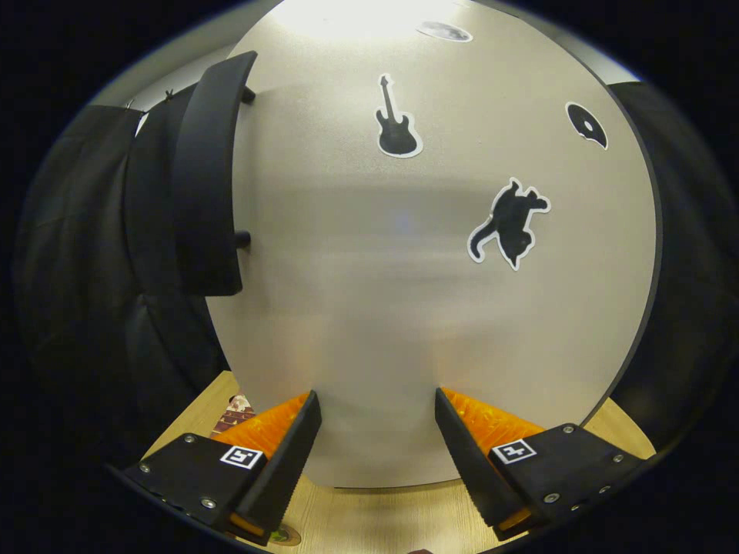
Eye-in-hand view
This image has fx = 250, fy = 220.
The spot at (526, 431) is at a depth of 68 mm.
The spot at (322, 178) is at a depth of 109 mm.
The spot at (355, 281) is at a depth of 122 mm.
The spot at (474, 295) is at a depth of 126 mm.
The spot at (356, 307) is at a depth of 126 mm.
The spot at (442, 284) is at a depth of 124 mm.
